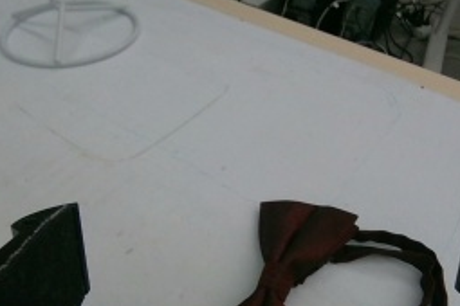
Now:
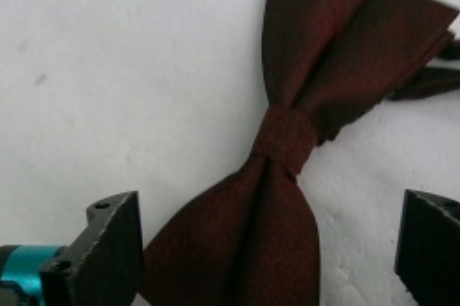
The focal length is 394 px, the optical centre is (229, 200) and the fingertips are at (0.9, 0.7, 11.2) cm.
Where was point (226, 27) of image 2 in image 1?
[237, 225]
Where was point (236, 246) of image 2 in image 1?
out of view
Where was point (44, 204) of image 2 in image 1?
out of view
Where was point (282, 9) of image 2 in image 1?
[269, 215]
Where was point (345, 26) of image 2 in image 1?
[303, 223]
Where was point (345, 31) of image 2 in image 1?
[303, 225]
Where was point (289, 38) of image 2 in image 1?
[274, 228]
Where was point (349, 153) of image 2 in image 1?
[312, 292]
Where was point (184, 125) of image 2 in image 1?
[215, 277]
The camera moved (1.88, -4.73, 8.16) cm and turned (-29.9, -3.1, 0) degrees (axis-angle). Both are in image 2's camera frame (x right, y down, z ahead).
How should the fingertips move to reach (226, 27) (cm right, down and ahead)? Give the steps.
Match in image 1: (237, 225)
Lens distortion: small
Without the rotation = (237, 225) rotated by (29.9, 3.1, 0) degrees = (261, 5)
Parallax in x = 261 - 226 = 35 px
Pixels from centre = 261 - 229 = 32 px
Depth = (focal length * move right - pixels from centre * move ahead) / parallax = (394 * 1.88 - 32 * 8.16) / 35 = (740.72 - 261.12) / 35 = 479.6 / 35 = 13.7 cm
Right of the camera = (x - centre x) * depth / focal length = (226 - 229) * 13.7 / 394 = -0.1 cm
Down from the camera = (y - centre y) * depth / focal length = (27 - 200) * 13.7 / 394 = -6.0 cm
Offset = (right, down, depth) - fingertips = (-0.1, -6.0, 13.7) - (0.9, 0.7, 11.2) = (-1.0, -6.7, 2.5) cm
Between the fingers? no
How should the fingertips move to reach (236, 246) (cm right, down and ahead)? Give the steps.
Match in image 1: out of view, so can't triangulate
Depth ≈ 10.5 cm
Right of the camera = (x - centre x) * depth / focal length = (236 - 229) * 10.5 / 394 = 0.2 cm
Down from the camera = (y - centre y) * depth / focal length = (246 - 200) * 10.5 / 394 = 1.2 cm
Offset = (right, down, depth) - fingertips = (0.2, 1.2, 10.5) - (0.9, 0.7, 11.2) = (-0.7, 0.5, -0.7) cm
Between the fingers? yes
